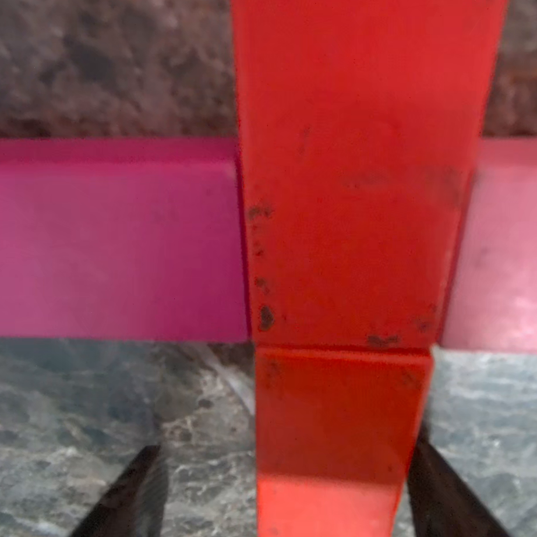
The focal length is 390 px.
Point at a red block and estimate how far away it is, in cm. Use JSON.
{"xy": [339, 403], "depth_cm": 6.7}
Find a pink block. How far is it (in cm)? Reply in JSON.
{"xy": [17, 237], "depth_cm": 5.8}
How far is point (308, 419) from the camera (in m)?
0.069
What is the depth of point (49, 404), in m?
0.095
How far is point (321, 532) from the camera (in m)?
0.084
